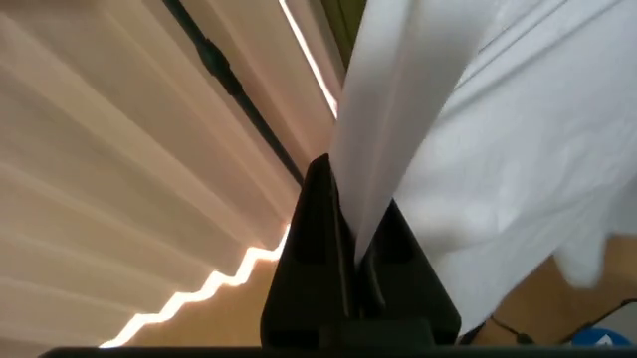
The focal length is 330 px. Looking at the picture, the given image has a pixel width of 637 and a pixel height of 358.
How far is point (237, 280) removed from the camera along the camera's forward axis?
1278 mm

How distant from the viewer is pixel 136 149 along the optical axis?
2.564ft

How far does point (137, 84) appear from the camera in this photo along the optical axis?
65.5cm

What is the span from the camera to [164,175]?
87.1 centimetres

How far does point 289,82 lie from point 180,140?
0.968 ft

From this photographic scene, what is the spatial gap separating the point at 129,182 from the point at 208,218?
0.288m

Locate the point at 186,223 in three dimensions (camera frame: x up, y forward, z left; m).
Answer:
(-0.141, 1.023, 0.400)

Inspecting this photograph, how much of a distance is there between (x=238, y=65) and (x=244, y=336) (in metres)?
0.915

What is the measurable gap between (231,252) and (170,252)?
0.739ft

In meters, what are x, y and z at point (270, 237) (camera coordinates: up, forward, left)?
(-0.221, 1.229, 0.165)

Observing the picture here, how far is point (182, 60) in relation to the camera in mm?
672

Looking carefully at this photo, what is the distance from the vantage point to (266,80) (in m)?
0.792

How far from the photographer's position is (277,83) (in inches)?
31.42

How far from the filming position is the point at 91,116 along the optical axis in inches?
27.28

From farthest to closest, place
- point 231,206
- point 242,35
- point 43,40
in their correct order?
point 231,206
point 242,35
point 43,40

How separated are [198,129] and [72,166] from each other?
0.288 metres

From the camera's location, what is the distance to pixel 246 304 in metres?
1.208

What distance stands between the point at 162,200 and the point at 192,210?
0.344 ft

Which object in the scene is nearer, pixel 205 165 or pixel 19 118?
pixel 19 118

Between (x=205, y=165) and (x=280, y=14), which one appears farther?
(x=205, y=165)

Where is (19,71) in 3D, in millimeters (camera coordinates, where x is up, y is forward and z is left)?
(196, 588, 536)

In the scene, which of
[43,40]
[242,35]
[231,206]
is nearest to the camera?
[43,40]

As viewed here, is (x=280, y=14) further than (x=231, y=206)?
No
